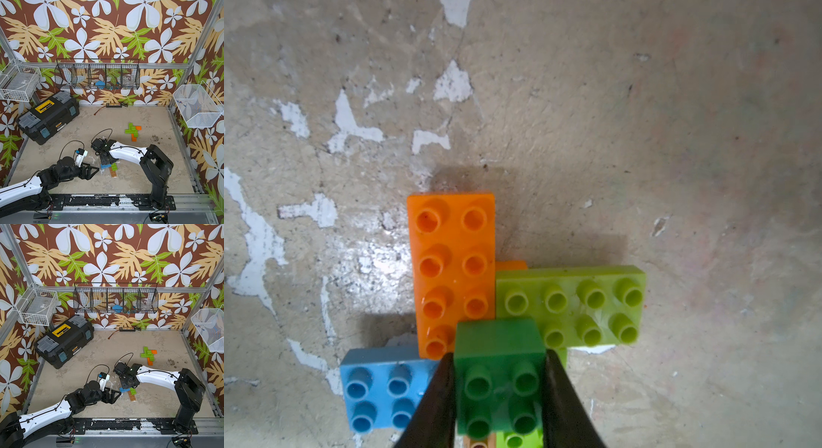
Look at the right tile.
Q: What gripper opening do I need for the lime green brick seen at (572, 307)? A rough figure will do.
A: About 3 cm
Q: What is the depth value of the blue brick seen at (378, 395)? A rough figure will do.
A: About 11 cm
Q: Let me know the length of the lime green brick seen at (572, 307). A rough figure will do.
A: About 6 cm
